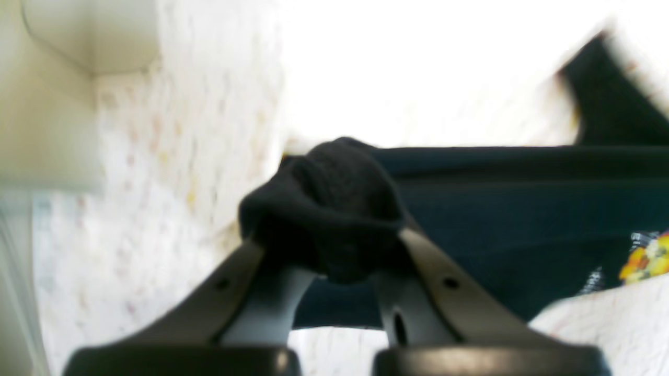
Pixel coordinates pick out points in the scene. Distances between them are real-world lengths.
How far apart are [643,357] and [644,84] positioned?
0.927 ft

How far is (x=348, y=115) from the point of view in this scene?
0.954 feet

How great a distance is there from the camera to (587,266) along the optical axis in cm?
27.2

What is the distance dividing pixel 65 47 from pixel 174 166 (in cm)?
15.3

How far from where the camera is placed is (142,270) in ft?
0.891

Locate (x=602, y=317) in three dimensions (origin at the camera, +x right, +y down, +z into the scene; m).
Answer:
(0.260, 0.125, 0.276)

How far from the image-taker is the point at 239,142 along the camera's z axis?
286 millimetres

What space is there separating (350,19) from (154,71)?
0.692 feet

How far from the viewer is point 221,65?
0.293 metres

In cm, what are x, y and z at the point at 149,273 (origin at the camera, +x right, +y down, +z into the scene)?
(-18.4, 8.0, 27.2)

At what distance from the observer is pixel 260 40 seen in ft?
0.970

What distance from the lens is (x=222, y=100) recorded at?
28.9 cm

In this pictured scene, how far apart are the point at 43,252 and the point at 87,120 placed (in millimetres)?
135

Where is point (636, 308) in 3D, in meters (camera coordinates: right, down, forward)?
(0.297, 0.118, 0.278)

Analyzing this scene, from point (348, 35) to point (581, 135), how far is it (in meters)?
0.266

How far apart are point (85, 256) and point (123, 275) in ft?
0.137

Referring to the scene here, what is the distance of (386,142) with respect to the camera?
289 mm

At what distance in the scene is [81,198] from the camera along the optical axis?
0.276 metres
